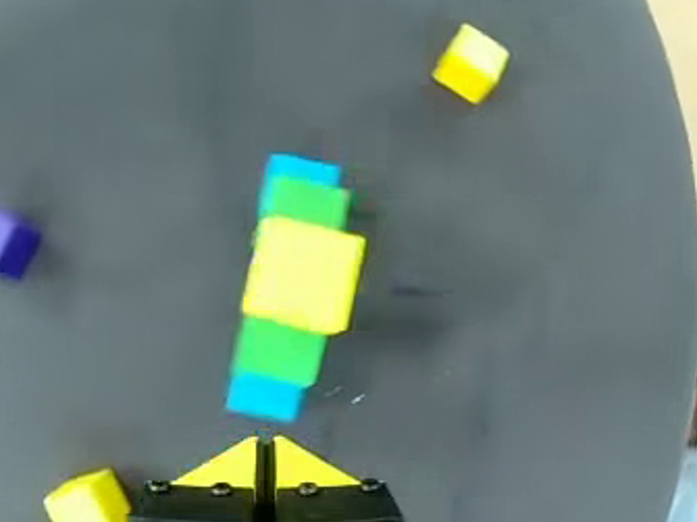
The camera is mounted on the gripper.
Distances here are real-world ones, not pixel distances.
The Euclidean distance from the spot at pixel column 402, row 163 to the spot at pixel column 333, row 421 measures 14.3 centimeters.
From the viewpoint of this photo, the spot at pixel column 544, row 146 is 26.1 centimeters away.
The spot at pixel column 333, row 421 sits 21.2 centimeters from the camera.
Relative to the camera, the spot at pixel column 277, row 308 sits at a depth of 12.8 centimeters.
